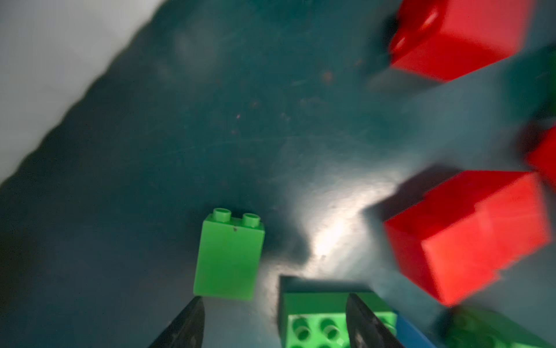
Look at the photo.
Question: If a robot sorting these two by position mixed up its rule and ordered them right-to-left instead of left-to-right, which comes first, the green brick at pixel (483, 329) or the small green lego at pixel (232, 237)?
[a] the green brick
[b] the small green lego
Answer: [a] the green brick

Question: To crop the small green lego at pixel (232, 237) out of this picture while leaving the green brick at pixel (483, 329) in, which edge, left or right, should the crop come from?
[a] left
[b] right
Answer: [a] left

